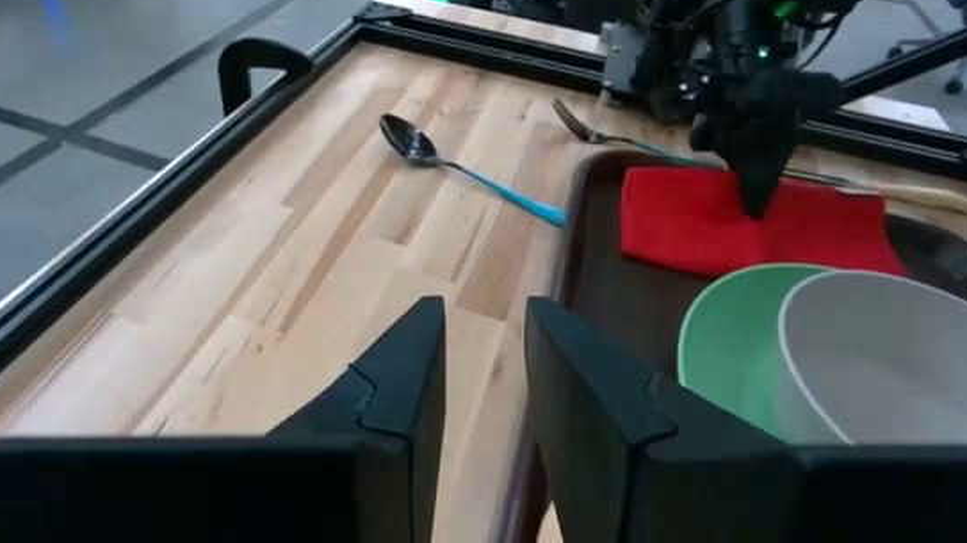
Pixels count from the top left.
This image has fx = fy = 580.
Input: What's the horizontal offset of the green plate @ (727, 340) from the tool tip in this view? Give it in mm.
Output: 183 mm right, roughly.
Input: To point the jaws dead-on at the white bowl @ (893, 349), how much should they move horizontally and vertically in the gripper's frame? Give it in mm.
Output: Translate 287 mm right and 149 mm down.
Input: find the forward offset of the white bowl from the fingertips along the gripper's axis
Give it in mm.
Output: About 231 mm along the axis.
